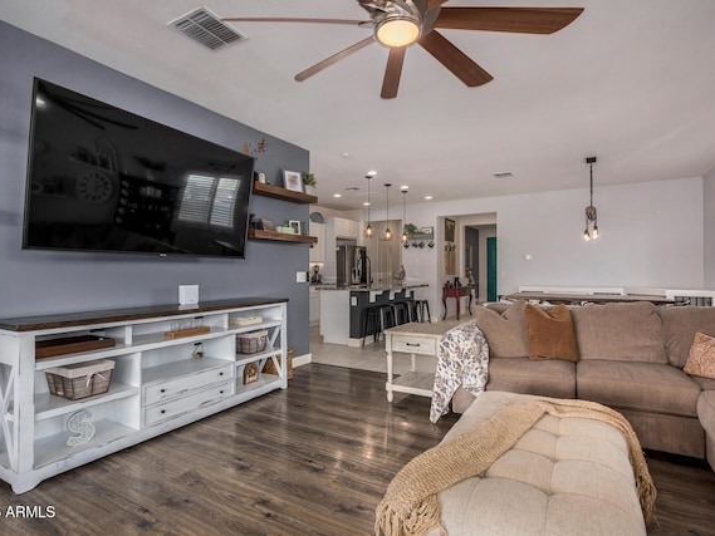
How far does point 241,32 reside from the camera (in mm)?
2540

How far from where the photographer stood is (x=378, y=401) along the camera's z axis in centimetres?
360

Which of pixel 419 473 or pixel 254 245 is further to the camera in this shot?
pixel 254 245

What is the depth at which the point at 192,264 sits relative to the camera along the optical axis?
3683 mm

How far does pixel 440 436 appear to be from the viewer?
9.24 feet

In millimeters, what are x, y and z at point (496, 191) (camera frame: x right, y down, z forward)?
(2677, -1471, 7598)

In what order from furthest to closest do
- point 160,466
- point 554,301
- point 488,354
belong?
point 554,301 → point 488,354 → point 160,466

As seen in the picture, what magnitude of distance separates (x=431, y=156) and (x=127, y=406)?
4.31 metres

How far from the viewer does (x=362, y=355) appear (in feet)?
18.0

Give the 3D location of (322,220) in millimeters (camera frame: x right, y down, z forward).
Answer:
(-778, -1065, 8930)

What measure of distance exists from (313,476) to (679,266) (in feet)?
23.5

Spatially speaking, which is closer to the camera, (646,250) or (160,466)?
(160,466)

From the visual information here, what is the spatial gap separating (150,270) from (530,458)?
3.07 metres

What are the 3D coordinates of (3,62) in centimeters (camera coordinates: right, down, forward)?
(-220, -128, 255)

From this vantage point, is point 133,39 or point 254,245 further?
point 254,245

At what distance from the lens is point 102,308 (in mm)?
3009

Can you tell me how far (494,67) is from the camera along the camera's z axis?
2.96 m

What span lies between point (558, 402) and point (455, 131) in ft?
10.3

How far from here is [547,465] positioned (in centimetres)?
150

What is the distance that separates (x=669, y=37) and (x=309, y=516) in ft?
11.6

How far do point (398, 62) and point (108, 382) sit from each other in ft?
8.80

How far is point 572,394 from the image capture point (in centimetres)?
267

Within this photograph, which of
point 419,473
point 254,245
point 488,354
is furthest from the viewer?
point 254,245
